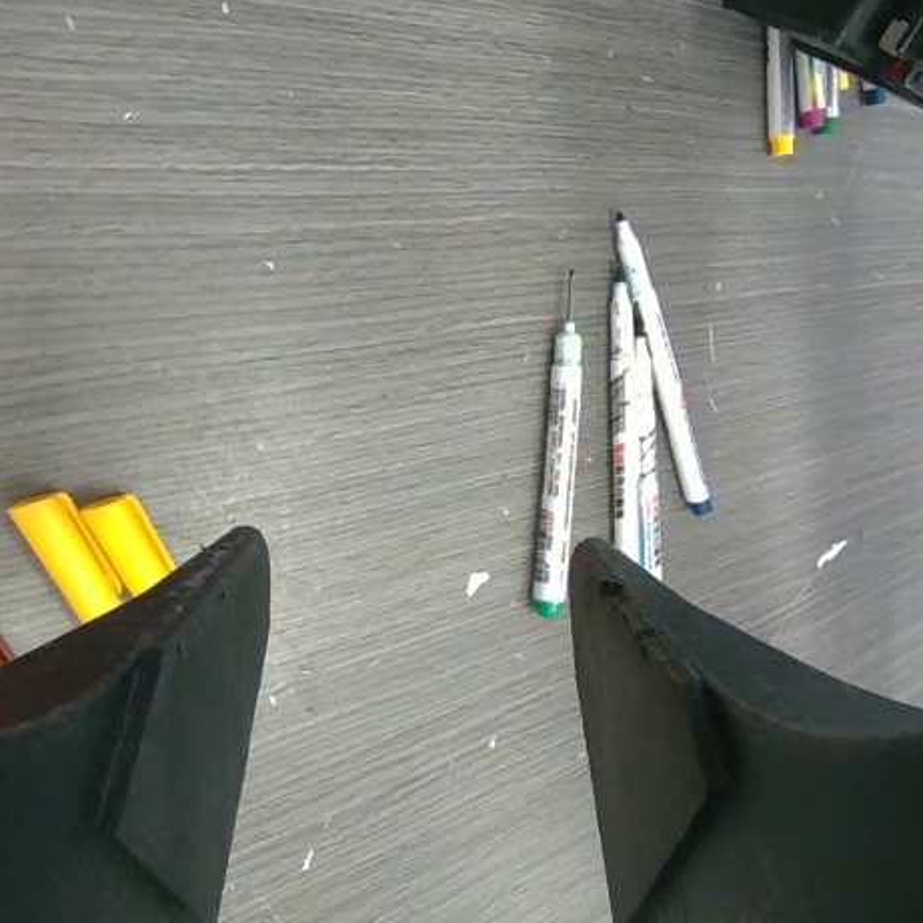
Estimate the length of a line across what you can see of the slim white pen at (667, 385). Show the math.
Actual span ≈ 12.6 cm
Endpoints: (623, 216), (700, 512)
Apparent span = √((700 - 623)² + (512 - 216)²) = 306 px
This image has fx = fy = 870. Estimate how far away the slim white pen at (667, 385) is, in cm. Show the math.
Distance from the camera = focal length × actual span / apparent span = 870 × 12.6 / 306 = 35.8 cm
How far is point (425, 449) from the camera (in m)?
0.289
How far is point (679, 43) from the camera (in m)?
0.342
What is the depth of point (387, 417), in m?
0.279
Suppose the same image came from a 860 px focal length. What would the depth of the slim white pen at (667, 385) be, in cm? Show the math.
Distance from the camera = focal length × actual span / apparent span = 860 × 12.6 / 306 = 35.4 cm
